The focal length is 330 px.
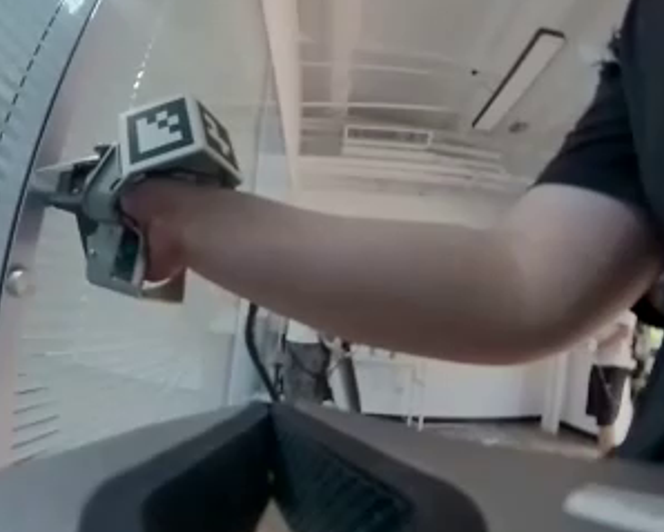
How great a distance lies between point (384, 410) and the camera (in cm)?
321.7

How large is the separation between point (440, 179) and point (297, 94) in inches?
66.31

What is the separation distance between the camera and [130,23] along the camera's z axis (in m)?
0.34

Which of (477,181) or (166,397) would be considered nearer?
(166,397)

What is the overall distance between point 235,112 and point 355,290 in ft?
3.09

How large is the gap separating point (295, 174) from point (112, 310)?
9.660 feet

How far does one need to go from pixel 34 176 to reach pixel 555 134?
168.77 inches

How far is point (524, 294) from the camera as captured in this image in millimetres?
202

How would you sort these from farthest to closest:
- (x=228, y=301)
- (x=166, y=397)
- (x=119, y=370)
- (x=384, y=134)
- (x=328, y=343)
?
(x=384, y=134) → (x=328, y=343) → (x=228, y=301) → (x=166, y=397) → (x=119, y=370)

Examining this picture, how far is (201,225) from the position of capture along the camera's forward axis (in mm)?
217

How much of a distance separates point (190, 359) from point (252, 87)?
3.281 ft

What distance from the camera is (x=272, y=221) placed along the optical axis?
0.712 ft

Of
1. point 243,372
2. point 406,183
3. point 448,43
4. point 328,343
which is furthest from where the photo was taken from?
point 406,183

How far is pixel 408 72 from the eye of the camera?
2.82 meters

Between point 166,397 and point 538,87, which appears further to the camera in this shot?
point 538,87

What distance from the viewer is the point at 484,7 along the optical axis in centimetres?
207.1

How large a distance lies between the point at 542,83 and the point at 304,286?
11.475 ft

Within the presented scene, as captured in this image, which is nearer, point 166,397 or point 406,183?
point 166,397

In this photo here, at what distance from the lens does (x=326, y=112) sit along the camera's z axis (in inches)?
135.46

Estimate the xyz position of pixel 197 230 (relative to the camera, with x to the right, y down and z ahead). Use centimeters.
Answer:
(-9.2, -2.4, 21.7)

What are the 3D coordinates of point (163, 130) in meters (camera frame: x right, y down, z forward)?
(-0.122, -0.102, 0.216)

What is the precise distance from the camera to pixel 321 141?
3552 mm

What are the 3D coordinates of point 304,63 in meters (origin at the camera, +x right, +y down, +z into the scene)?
(-0.186, -1.839, 2.765)
